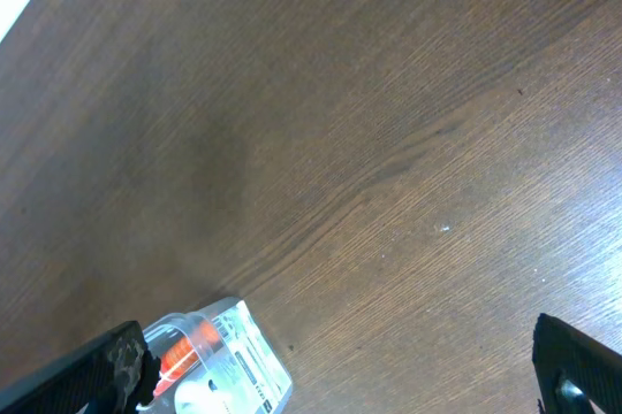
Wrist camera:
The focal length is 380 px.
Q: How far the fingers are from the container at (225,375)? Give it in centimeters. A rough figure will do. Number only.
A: 23
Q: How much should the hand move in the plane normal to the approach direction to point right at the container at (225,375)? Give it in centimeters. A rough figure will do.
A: 8 left and 17 down
